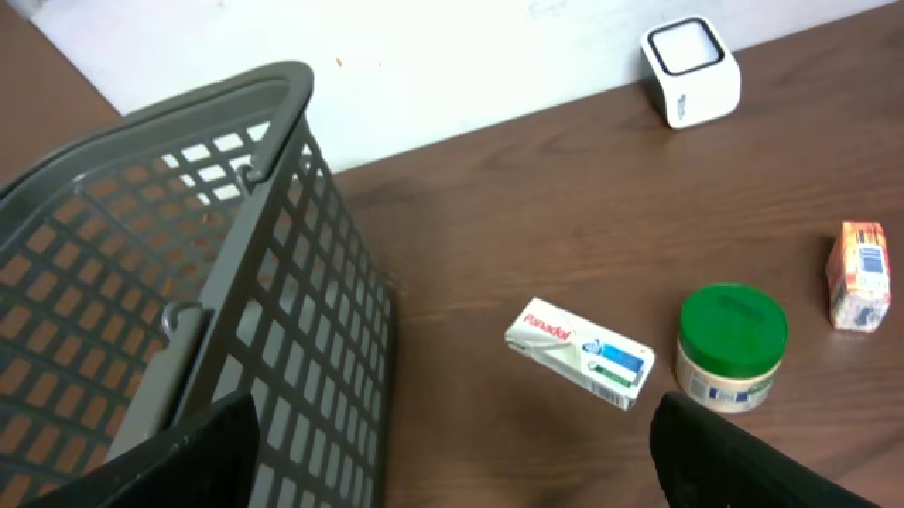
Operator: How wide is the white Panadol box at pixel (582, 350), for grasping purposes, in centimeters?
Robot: 5 cm.
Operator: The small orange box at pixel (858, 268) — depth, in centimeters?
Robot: 34 cm.
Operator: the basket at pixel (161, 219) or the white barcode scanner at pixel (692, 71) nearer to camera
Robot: The basket.
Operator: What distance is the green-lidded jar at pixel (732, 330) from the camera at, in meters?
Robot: 0.31 m.
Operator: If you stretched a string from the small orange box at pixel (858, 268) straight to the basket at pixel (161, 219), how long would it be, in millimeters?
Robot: 596 mm.
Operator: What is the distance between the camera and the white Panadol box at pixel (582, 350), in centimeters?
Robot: 39 cm.
